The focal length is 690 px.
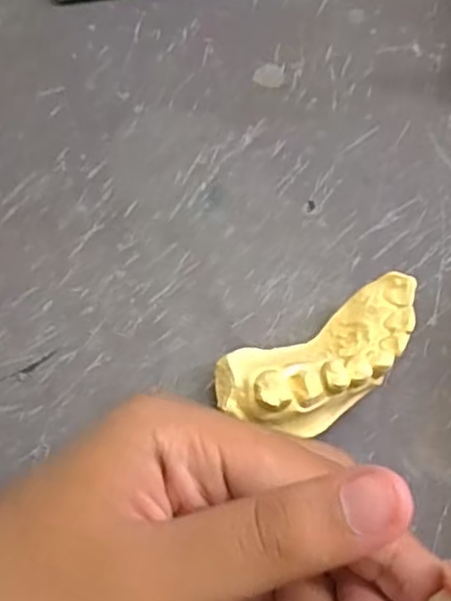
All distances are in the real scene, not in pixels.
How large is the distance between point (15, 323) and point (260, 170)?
0.103 meters

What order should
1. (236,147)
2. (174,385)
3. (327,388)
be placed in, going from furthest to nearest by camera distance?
(236,147), (174,385), (327,388)

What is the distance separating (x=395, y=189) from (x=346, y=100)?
0.040 m

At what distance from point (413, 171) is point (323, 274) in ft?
0.174

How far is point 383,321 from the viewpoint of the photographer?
0.222m

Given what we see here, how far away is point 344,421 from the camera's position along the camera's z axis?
22.6 centimetres

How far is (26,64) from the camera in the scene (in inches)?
10.52

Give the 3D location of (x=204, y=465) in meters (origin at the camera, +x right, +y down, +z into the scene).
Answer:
(-0.005, 0.037, 0.150)

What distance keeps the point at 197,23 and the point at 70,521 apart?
0.672ft

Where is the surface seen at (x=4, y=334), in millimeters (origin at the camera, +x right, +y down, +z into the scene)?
(-75, 12, 234)

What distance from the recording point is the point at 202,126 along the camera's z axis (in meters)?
0.261

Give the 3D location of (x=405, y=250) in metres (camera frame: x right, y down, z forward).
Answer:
(0.064, -0.018, 0.248)

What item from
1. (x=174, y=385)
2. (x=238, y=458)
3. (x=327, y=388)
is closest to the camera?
(x=238, y=458)

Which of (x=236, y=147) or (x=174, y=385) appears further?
(x=236, y=147)

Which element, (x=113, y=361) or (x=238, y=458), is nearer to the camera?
(x=238, y=458)

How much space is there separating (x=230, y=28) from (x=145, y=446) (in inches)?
7.34

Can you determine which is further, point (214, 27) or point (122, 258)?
point (214, 27)

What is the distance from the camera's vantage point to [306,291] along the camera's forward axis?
9.54 inches

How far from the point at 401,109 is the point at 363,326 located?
93mm

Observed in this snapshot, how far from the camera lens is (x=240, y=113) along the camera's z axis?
0.263 meters

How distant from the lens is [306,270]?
9.64 inches

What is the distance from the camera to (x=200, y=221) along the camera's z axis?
250 mm

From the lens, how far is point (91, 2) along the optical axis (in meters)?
0.275
